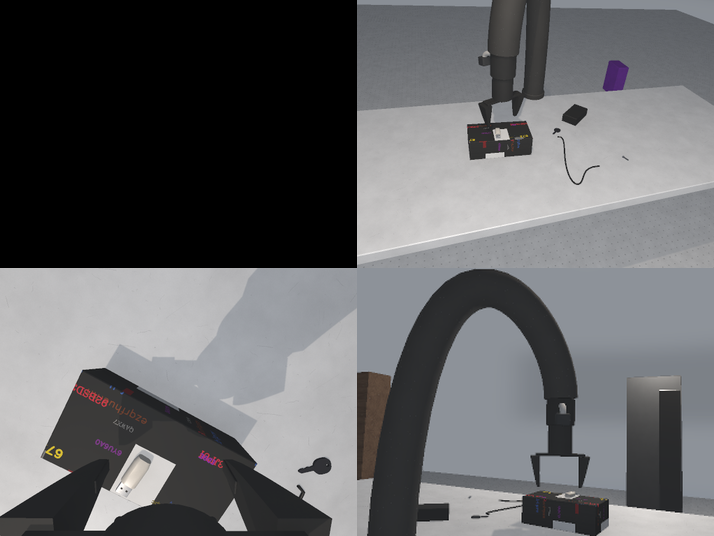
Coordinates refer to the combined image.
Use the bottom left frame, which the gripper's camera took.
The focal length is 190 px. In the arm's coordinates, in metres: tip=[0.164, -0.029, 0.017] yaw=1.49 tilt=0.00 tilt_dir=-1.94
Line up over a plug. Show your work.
Plug: pixel (133, 475)
Where the gripper would land: (166, 450)
Error right in the image ~ -0.029 m
Error up in the image ~ -0.018 m
Image right, in the arm's axes = (cos(yaw), sin(yaw)) = (cos(1.49), sin(1.49)) = (0.081, 0.997)
Image up, in the arm's axes = (-sin(yaw), cos(yaw)) = (-0.997, 0.081)
Move = error right * image right + error up * image up = -0.029 * (0.081, 0.997) + (-0.018) * (-0.997, 0.081) = (0.016, -0.030) m
New position = tip + move = (0.164, -0.029) + (0.016, -0.030) = (0.180, -0.059) m
Length of the move = sqrt(0.016**2 + (-0.030)**2) = 0.034 m
Lined up before moving (within 0.02 m)? 0.034 >= 0.02, so no
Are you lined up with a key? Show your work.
Key: pixel (318, 466)
Where the gripper would land: (166, 450)
Error right in the image ~ 0.192 m
Error up in the image ~ -0.049 m
Image right, in the arm's axes = (cos(yaw), sin(yaw)) = (cos(1.49), sin(1.49)) = (0.081, 0.997)
Image up, in the arm's axes = (-sin(yaw), cos(yaw)) = (-0.997, 0.081)
Move = error right * image right + error up * image up = 0.192 * (0.081, 0.997) + (-0.049) * (-0.997, 0.081) = (0.064, 0.187) m
New position = tip + move = (0.164, -0.029) + (0.064, 0.187) = (0.228, 0.158) m
Length of the move = sqrt(0.064**2 + 0.187**2) = 0.198 m
Lined up (within 0.02 m)? 0.198 >= 0.02, so no
